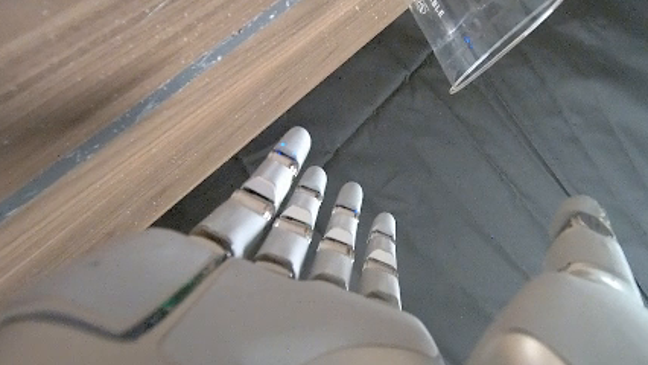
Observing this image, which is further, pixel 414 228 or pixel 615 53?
pixel 615 53

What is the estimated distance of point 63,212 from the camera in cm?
26.1

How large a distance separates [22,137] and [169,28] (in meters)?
0.080

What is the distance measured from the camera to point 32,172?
201 mm

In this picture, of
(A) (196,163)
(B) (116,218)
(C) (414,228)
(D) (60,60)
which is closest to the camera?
(D) (60,60)

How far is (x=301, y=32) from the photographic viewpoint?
321 millimetres

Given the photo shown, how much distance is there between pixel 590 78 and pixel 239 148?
0.693 metres

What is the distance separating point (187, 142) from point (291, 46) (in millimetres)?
123

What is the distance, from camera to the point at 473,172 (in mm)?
570

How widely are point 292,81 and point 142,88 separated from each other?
228mm

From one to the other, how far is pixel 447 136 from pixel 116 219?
478 mm

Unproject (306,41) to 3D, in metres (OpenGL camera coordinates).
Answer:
(-0.014, 0.127, -0.346)

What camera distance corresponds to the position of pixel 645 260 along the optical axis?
61.4 cm

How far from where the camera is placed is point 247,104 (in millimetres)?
363

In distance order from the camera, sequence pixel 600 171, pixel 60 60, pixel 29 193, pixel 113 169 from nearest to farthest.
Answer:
pixel 60 60 < pixel 29 193 < pixel 113 169 < pixel 600 171

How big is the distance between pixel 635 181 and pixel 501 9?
700 mm

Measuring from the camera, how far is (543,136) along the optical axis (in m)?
0.603

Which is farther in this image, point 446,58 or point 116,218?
point 116,218

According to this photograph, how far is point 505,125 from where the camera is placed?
58.9 centimetres

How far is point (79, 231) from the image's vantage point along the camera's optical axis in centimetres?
31.0

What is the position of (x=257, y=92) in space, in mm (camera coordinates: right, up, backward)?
(-63, 83, -359)

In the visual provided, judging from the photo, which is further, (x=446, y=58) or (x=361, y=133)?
(x=361, y=133)

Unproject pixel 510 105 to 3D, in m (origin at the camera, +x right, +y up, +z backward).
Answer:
(0.348, 0.132, -0.595)
